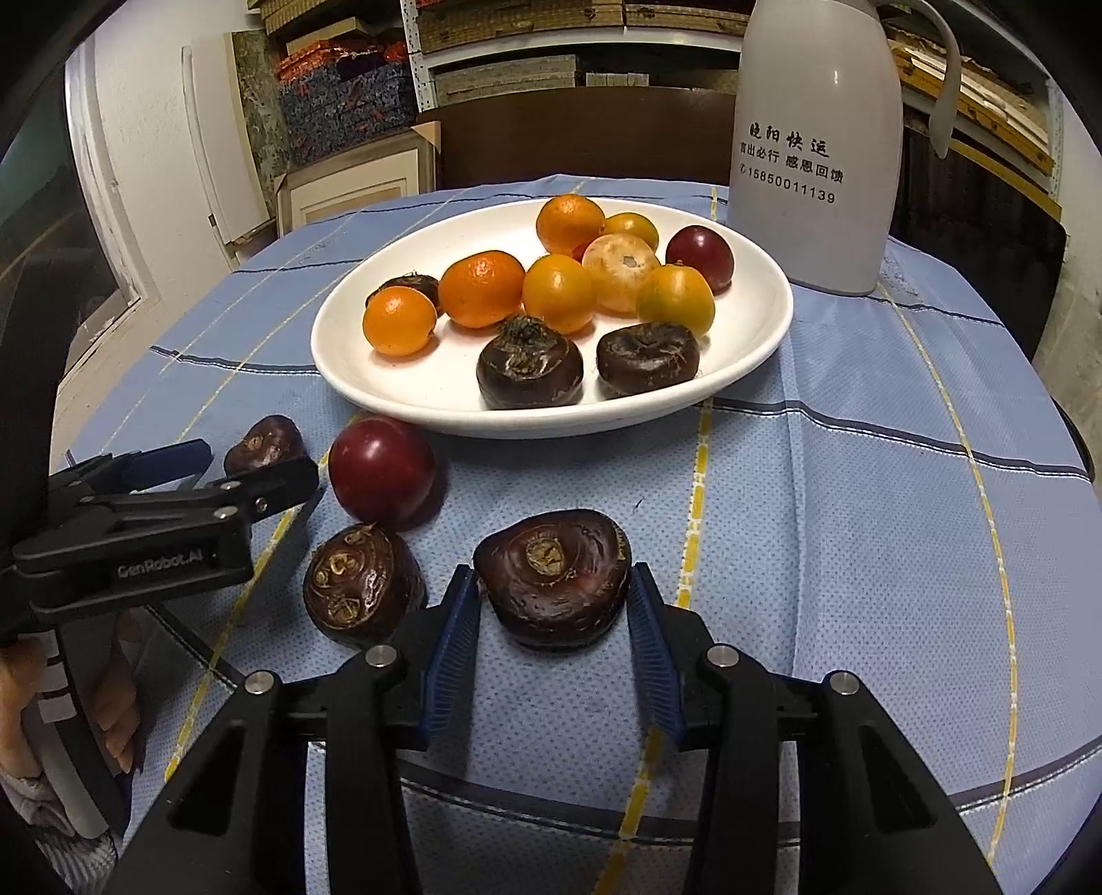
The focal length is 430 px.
the white plate at pixel (430,390) to the chestnut at pixel (552,576) dist ... 112 mm
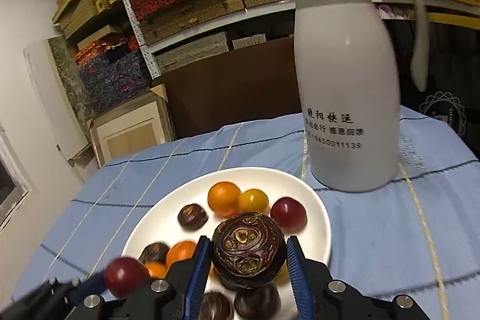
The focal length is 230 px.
the white oval plate at pixel (160,225) to the jug at pixel (347,77) dist ... 309 mm
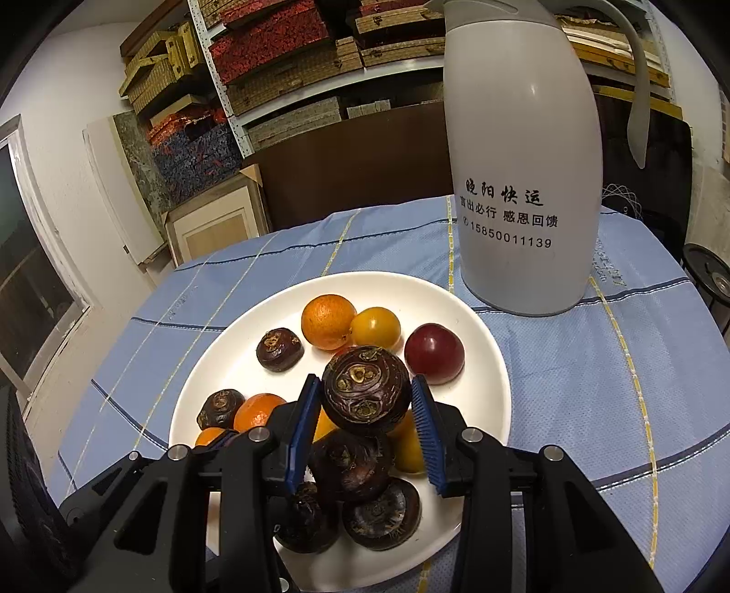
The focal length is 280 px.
the orange at pixel (328,315) to the white oval plate at pixel (480,392) dist ... 122 mm
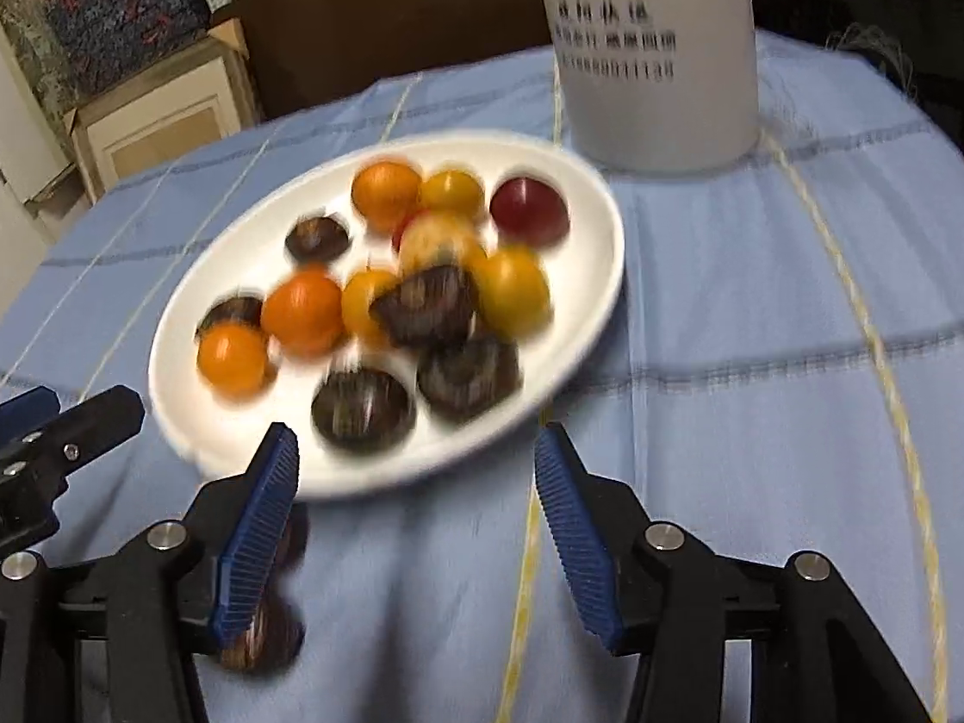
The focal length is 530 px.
the white plate at pixel (216,433) to the orange at pixel (302,313) dist ... 72 mm
